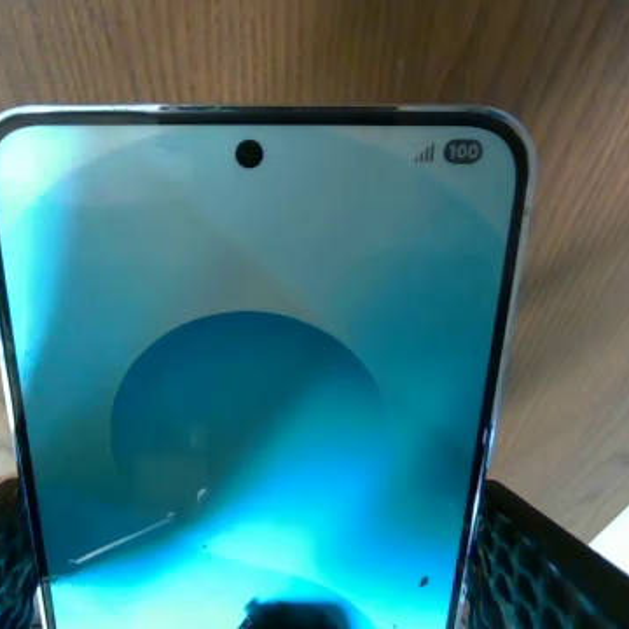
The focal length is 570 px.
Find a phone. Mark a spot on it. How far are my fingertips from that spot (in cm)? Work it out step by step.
Where the fingertips would meet: pixel (238, 516), depth ≈ 9.5 cm
Phone: pixel (252, 259), depth ≈ 7.4 cm
Forward = object depth − fingertip depth = 7.4 − 9.5 = -2.1 cm
Right of the fingertips ≈ 0.2 cm
Down from the fingertips ≈ -4.1 cm
Total distance = √(forward² + right² + down²) = √((-2.1)² + 0.2² + (-4.1)²) = 4.6 cm
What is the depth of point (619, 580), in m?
0.066
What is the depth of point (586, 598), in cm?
6.6
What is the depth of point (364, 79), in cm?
18.9
